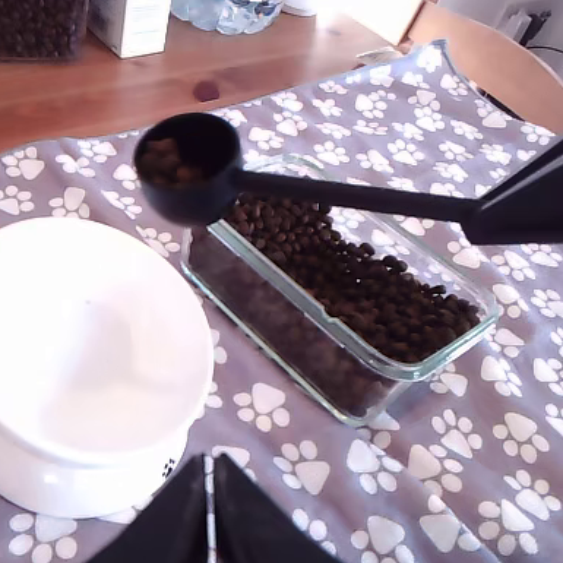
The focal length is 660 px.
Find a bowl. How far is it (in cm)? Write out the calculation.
Location: (81, 345)
Edge pixels: (56, 217), (111, 512)
Span in pixels = sqrt((111 - 56)^2 + (512 - 217)^2) = 300 px
Actual span ≈ 15.0 cm
Distance from the camera = focal length * actual span / span in pixels = 660 * 15.0 / 300 = 33.0 cm
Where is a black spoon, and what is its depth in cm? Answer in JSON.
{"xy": [208, 139], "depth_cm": 26.3}
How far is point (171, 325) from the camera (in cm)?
34.9
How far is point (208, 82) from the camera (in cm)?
65.3
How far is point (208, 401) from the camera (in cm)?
38.4
